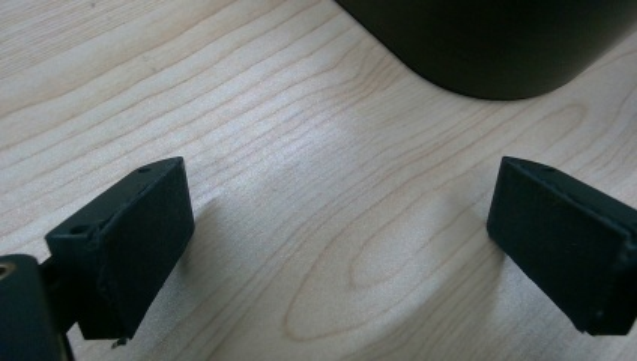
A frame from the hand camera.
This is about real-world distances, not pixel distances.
Measured point to point, the spot at pixel (305, 340) and the spot at pixel (343, 69) are 9 cm apart.
From the camera's viewpoint, the farther of the spot at pixel (299, 205) and the spot at pixel (616, 330) is the spot at pixel (299, 205).
Relative to the spot at pixel (305, 340), the spot at pixel (343, 69) is further back by 3 cm.
